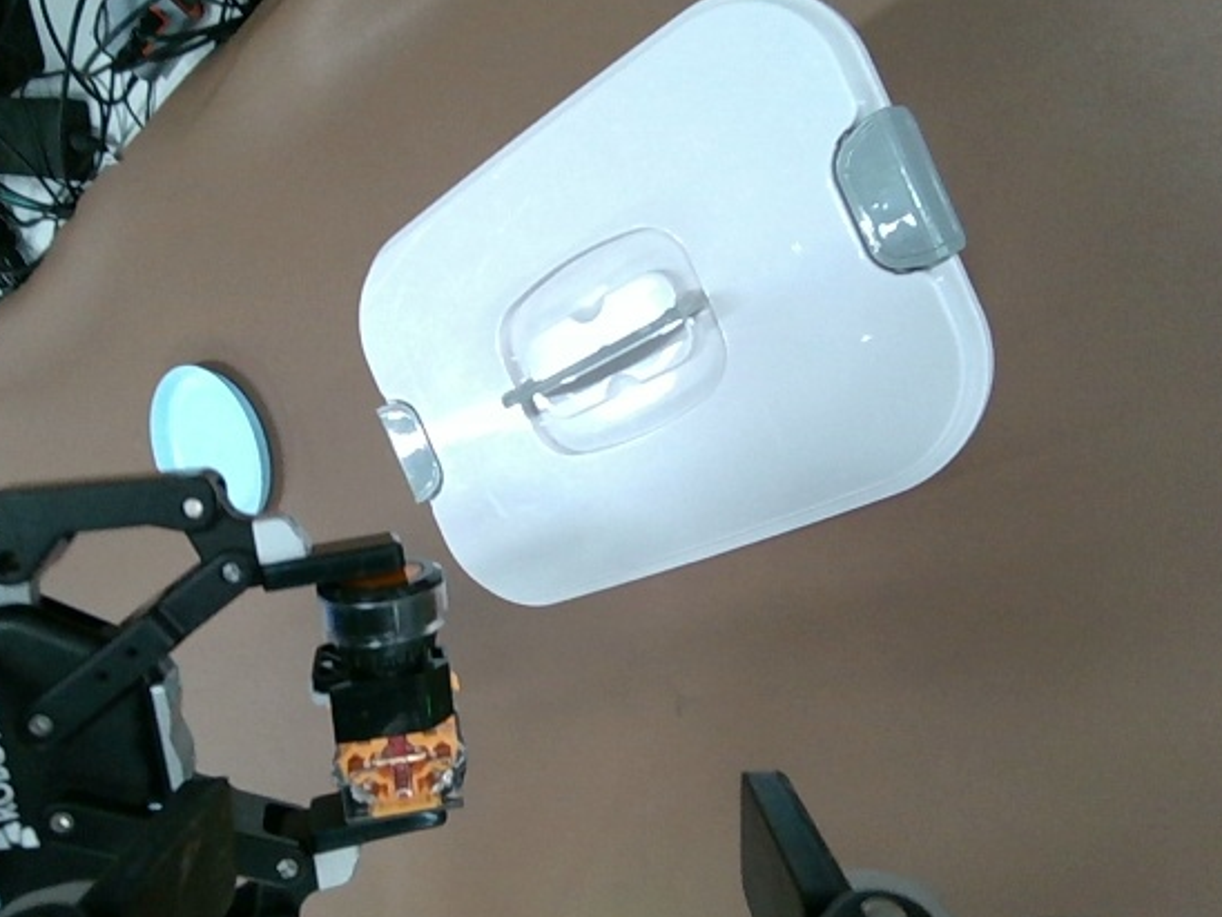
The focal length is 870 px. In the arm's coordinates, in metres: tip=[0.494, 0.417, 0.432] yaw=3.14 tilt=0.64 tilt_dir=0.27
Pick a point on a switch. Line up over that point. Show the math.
Switch: at (389, 699)
Spot straight below the gripper: (880, 464)
Error right in the picture ≈ -0.067 m
Error up in the picture ≈ -0.021 m
Picture right, in the arm's axes = (cos(yaw), sin(yaw)) = (cos(3.14), sin(3.14)) = (-1.000, 0.002)
Picture up, in the arm's axes = (-sin(yaw), cos(yaw)) = (-0.002, -1.000)
Move = error right × picture right + error up × picture up = -0.067 × (-1.000, 0.002) + (-0.021) × (-0.002, -1.000) = (0.067, 0.021) m
Target = tip + move = (0.494, 0.417) + (0.067, 0.021) = (0.561, 0.438) m
Length of the move = √(0.067² + 0.021²) = 0.070 m
Lined up already (within 0.02 m)? 0.070 ≥ 0.02, so no
